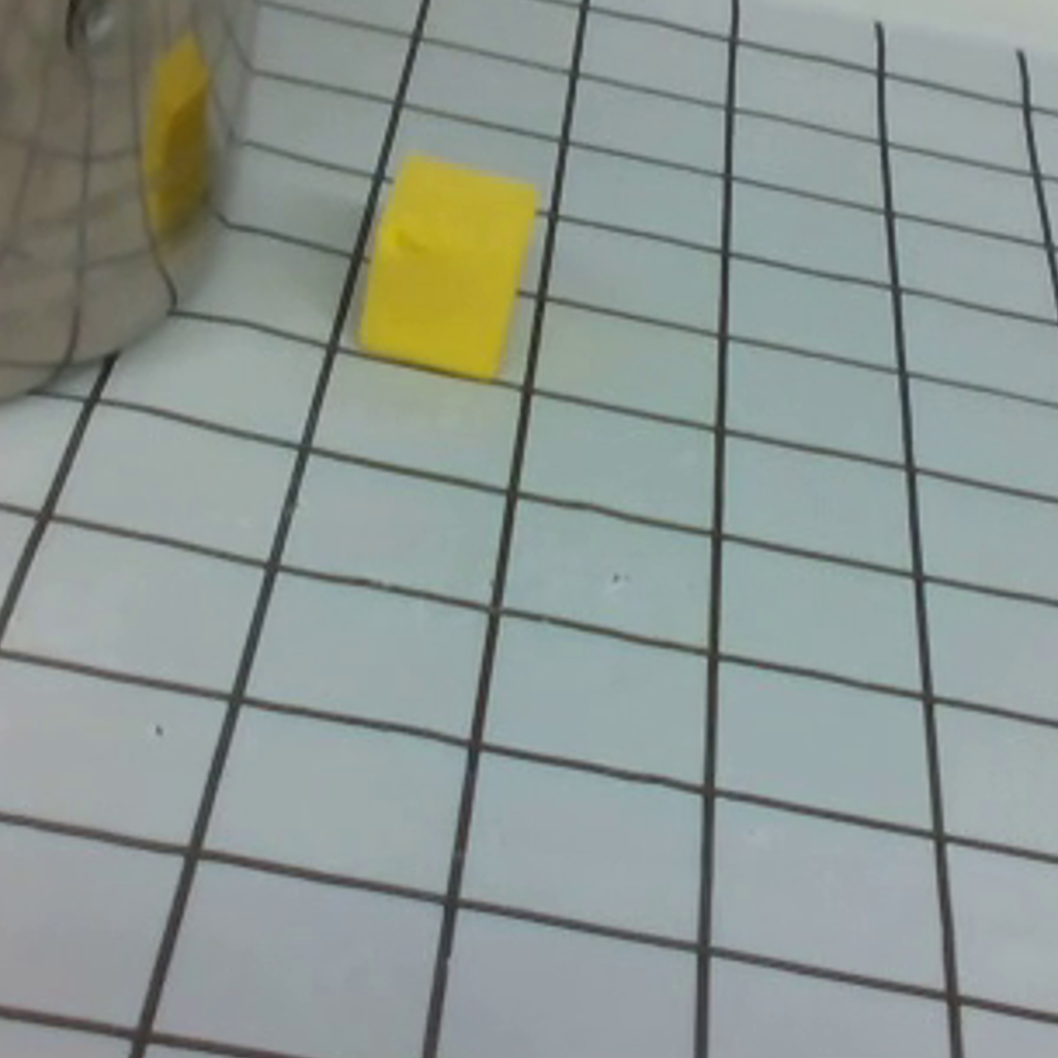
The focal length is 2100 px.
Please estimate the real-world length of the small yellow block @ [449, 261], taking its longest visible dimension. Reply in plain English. It comes to about 2.2 inches.
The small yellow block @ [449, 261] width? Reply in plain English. Something like 1.6 inches.
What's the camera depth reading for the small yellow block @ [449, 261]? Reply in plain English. I'd say 22.4 inches.
